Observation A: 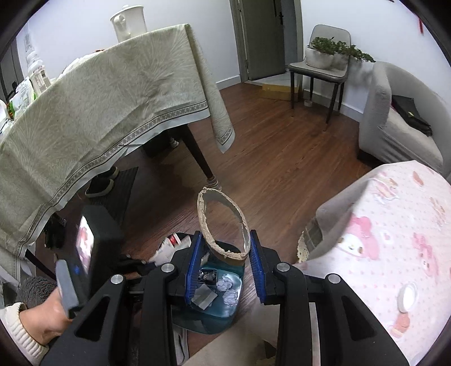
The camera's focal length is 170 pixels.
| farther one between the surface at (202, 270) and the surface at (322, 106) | the surface at (322, 106) |
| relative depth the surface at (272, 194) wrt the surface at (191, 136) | 0.182 m |
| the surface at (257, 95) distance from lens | 1.555 m |
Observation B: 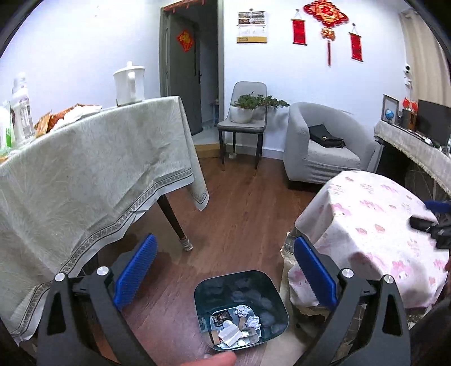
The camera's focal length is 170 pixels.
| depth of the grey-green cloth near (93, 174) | 0.273 m |
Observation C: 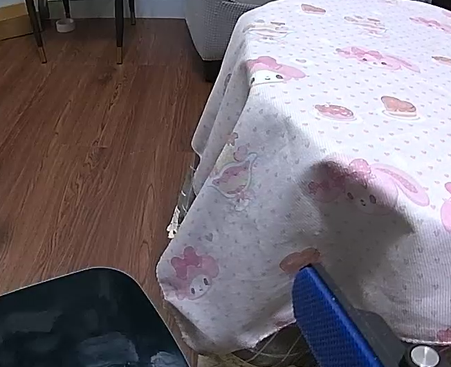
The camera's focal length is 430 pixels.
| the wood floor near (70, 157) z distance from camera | 1.039 m |
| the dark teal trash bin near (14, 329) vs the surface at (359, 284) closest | the surface at (359, 284) |
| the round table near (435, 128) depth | 0.302 m |
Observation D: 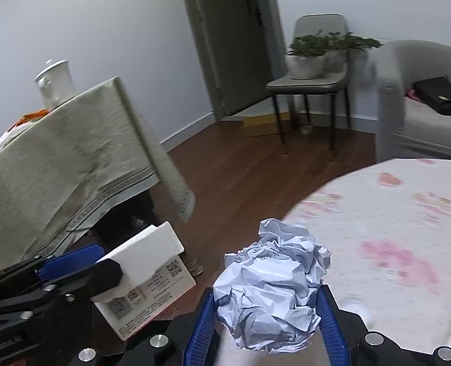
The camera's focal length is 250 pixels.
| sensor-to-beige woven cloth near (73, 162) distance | 0.494 m |
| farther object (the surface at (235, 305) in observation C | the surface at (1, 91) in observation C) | the surface at (1, 91) in observation C |
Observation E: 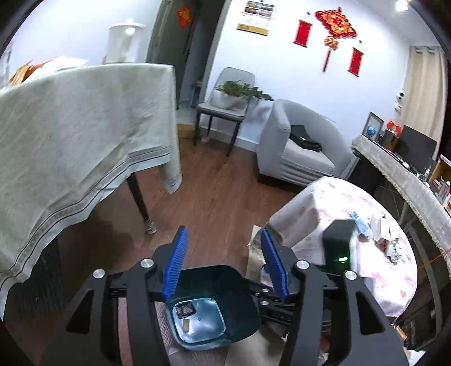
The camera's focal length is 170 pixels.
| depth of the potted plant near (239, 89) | 1.199 m |
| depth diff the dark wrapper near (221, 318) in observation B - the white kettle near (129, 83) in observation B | 0.201 m |
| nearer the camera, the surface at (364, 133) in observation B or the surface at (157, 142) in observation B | the surface at (157, 142) in observation B |
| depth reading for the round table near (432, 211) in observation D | 0.203 m |
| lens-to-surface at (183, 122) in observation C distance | 1.186 m |
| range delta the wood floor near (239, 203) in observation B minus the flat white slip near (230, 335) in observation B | 0.750 m |
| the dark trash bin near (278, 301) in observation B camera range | 0.389 m |
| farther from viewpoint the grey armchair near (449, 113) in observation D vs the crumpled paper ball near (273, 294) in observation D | the grey armchair |
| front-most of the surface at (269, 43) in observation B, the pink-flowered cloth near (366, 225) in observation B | the pink-flowered cloth near (366, 225) in observation B |
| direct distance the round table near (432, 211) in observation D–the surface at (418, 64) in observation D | 1.243 m |
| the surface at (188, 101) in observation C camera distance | 1.264 m |
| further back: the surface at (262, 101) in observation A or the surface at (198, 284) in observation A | the surface at (262, 101) in observation A |
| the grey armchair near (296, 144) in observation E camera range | 1.304 m |
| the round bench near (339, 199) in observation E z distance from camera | 0.411 m |
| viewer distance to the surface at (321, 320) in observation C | 0.105 m |
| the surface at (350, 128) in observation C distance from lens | 0.288 m |
